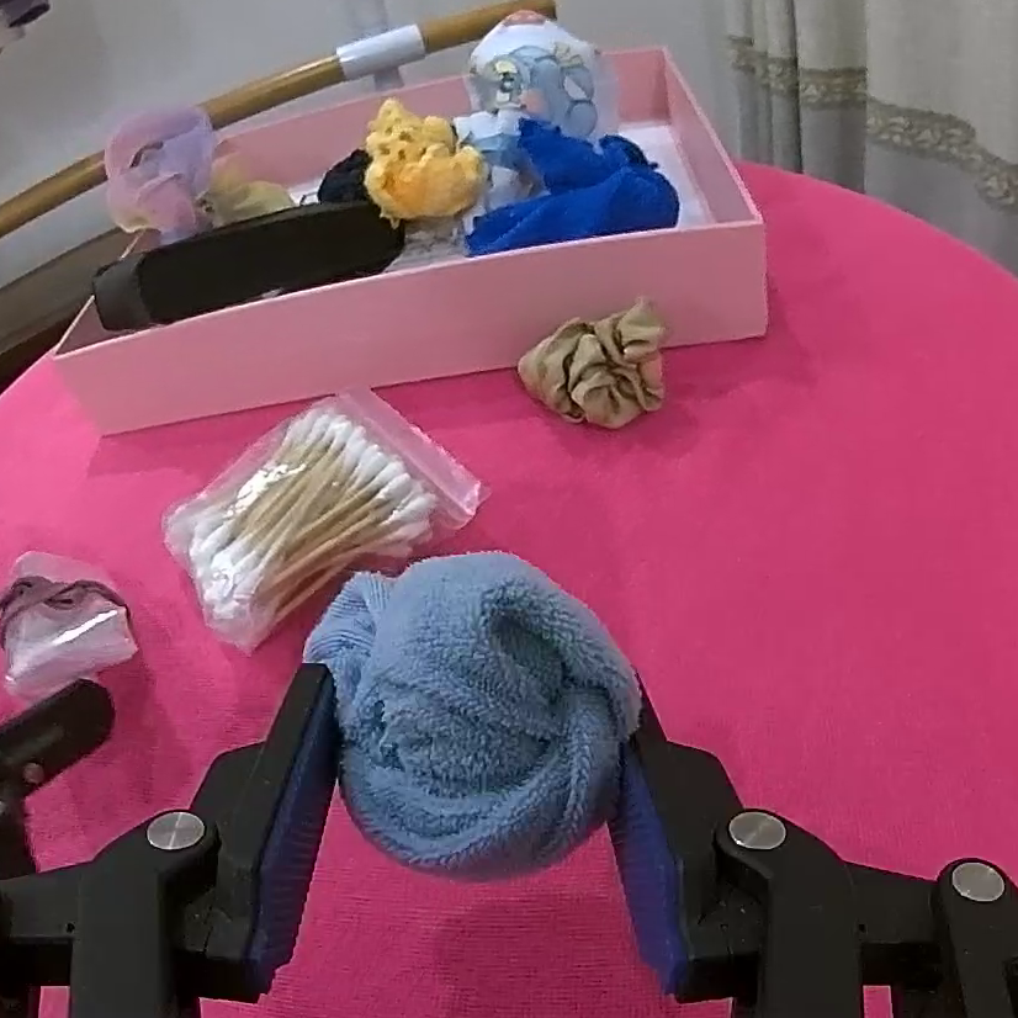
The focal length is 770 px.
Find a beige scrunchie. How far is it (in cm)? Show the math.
Location: (594, 362)
Opposite edges: (582, 321), (614, 429)
Apparent size = √((614 - 582)² + (429 - 321)²) = 113 px
True size ≈ 3.7 cm
Distance = focal length · true size / apparent size = 770 · 3.7 / 113 = 25.2 cm
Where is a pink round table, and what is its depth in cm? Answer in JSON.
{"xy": [902, 627], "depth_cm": 17.2}
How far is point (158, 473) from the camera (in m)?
0.287
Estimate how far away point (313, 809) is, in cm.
9.4
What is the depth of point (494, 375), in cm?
27.7
